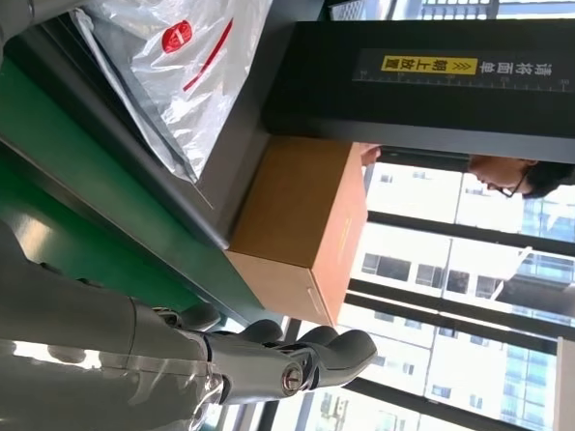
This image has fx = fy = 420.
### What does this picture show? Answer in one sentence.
A grey robot hand is near a brown cardboard box and a plastic-wrapped item at a dark-framed station with a green surface, with a person and tall windows in the background.

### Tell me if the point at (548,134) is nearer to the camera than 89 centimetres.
Yes

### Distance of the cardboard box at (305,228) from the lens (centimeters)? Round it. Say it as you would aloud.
Forty-six centimetres

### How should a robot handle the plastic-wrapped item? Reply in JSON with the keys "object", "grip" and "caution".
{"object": "clear plastic bag with red markings", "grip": "close the fingers gently around the contents rather than only the loose film", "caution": "the thin plastic may slip, tear or snag on nearby edges, so lift it slowly"}

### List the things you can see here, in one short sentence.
I can see a cardboard box, a clear plastic bag with red markings, a green surface, a black panel with a yellow label, a grey robot hand, large windows and part of a person wearing glasses.

